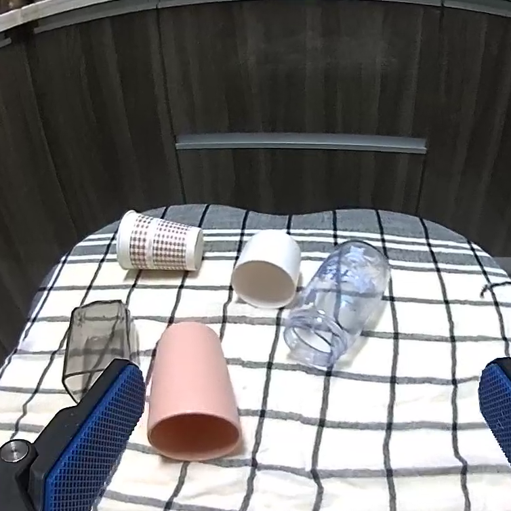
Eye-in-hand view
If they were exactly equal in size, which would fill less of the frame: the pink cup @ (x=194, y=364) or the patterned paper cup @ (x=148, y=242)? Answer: The patterned paper cup.
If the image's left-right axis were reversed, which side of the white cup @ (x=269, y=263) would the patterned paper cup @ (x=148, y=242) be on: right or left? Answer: Right.
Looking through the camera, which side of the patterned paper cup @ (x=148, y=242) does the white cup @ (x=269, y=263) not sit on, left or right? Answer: Left.
